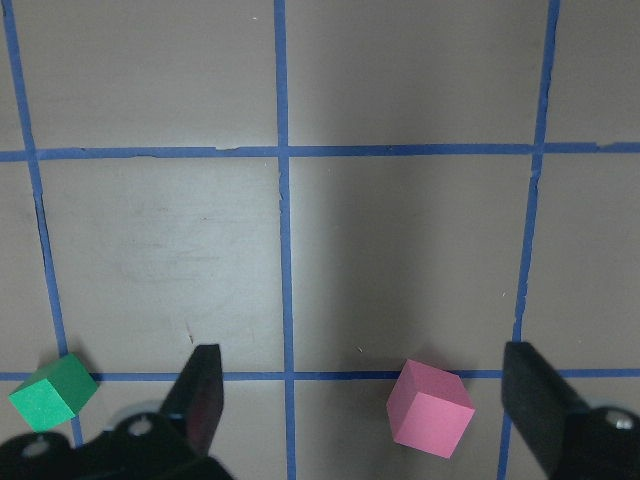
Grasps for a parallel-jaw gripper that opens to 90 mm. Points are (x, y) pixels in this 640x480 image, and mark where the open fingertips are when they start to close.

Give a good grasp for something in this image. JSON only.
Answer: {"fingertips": [[22, 369], [95, 405]]}

